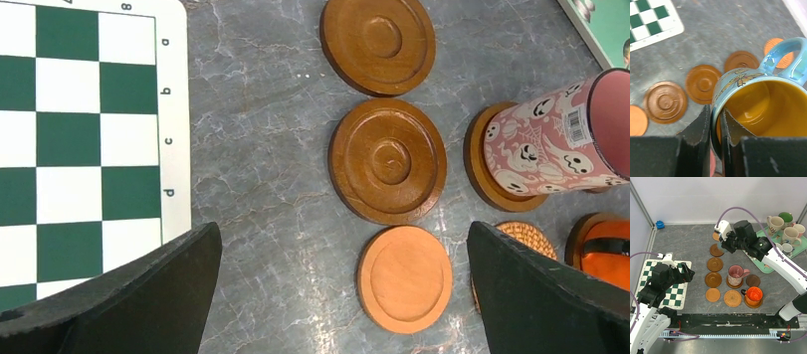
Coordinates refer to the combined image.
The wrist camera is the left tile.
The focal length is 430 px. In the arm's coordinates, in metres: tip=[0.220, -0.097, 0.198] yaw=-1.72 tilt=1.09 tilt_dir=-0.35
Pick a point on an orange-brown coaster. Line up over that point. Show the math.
Orange-brown coaster: pixel (405, 278)
Where the gripper would land: (252, 243)
Gap right in the picture ~ 0.128 m
Gap up in the picture ~ -0.028 m
Picture right, in the arm's axes = (cos(yaw), sin(yaw)) = (cos(-1.72), sin(-1.72)) = (-0.149, -0.989)
Picture up, in the arm's axes = (-sin(yaw), cos(yaw)) = (0.989, -0.149)
Move = gap right * picture right + gap up * picture up = 0.128 * (-0.149, -0.989) + (-0.028) * (0.989, -0.149) = (-0.047, -0.122) m
Goal = tip + move = (0.220, -0.097) + (-0.047, -0.122) = (0.173, -0.219) m
Distance to move = sqrt((-0.047)**2 + (-0.122)**2) = 0.131 m
Lined up already (within 0.02 m)? 0.131 >= 0.02, so no
